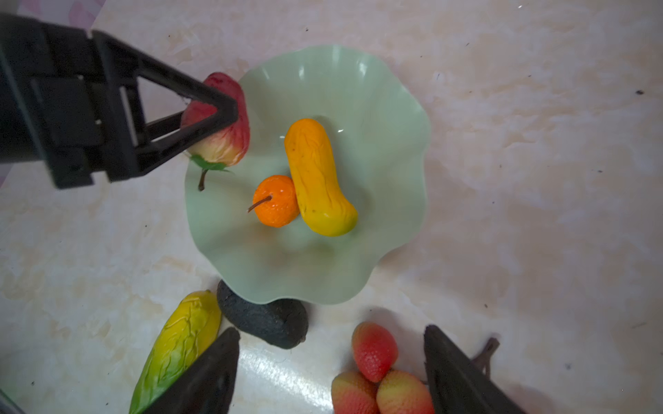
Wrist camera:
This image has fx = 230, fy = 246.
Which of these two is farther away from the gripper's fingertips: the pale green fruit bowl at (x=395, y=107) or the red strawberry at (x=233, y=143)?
The pale green fruit bowl.
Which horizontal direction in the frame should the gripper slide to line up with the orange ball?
Left.
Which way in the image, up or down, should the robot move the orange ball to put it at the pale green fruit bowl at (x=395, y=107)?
Up.
